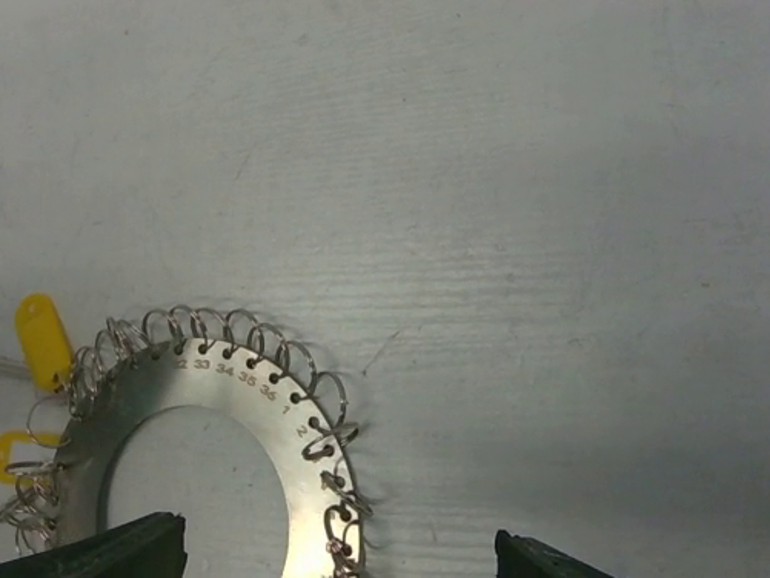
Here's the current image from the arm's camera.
<question>What would a ruler say the yellow key near (42, 335) is, lengthwise?
A: 2.3 centimeters
B: 4.4 centimeters</question>
<answer>B: 4.4 centimeters</answer>
